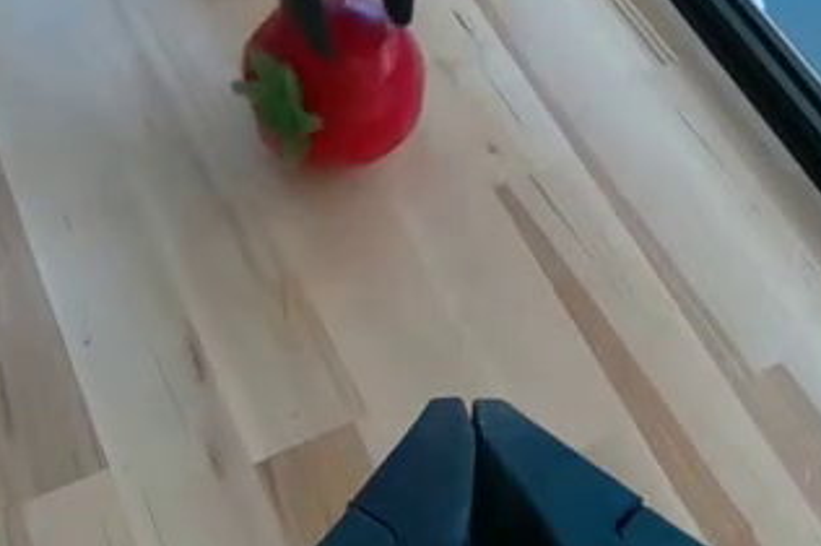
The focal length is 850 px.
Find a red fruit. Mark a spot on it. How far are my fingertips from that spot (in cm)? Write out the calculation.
Where the fingertips would meet: pixel (485, 435), depth ≈ 10.9 cm
Red fruit: pixel (339, 105), depth ≈ 30.3 cm
Forward = object depth - fingertip depth = 30.3 - 10.9 = 19.4 cm
Right of the fingertips ≈ -3.4 cm
Down from the fingertips ≈ -8.5 cm
Total distance = sqrt(forward^2 + right^2 + down^2) = sqrt(19.4^2 + (-3.4)^2 + (-8.5)^2) = 21.5 cm
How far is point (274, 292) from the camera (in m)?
0.320
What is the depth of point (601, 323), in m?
0.333
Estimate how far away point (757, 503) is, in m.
0.308
